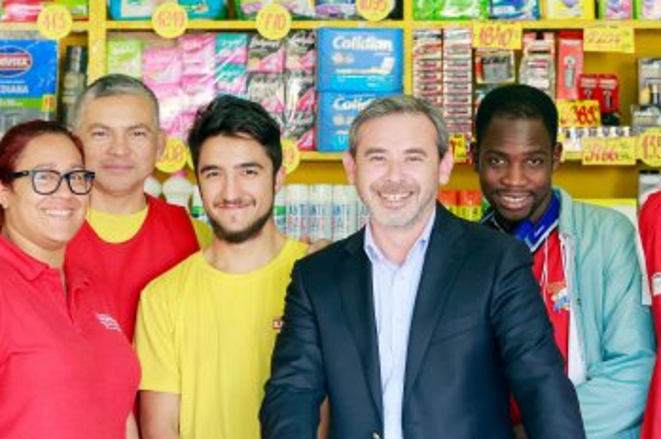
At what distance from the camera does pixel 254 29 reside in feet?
16.4

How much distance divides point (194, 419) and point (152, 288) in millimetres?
302

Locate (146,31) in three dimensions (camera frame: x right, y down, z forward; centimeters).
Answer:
(-62, -64, 508)

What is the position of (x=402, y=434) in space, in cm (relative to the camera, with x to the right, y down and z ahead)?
(13, 39, 268)

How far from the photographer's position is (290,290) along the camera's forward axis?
286cm

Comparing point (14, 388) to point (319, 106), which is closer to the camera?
point (14, 388)

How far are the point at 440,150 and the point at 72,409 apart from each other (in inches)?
32.9

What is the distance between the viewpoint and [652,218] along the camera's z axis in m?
3.16

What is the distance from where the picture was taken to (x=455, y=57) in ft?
15.9

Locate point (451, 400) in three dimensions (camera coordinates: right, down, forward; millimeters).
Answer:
(217, 324, 2677)

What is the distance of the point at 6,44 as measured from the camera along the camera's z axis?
16.6 ft

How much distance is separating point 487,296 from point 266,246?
691 millimetres

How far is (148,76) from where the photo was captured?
197 inches

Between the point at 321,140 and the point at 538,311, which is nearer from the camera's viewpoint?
the point at 538,311

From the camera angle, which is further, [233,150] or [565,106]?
[565,106]

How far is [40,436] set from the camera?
276 centimetres

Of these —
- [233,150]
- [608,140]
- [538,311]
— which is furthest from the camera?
[608,140]

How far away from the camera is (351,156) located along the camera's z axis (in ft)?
9.39

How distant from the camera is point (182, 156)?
16.1ft

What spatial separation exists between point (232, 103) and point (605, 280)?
887mm

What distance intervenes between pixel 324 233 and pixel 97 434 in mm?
2056

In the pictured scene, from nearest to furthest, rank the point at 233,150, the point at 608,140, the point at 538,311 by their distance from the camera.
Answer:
the point at 538,311
the point at 233,150
the point at 608,140

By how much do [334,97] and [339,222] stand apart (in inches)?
16.4
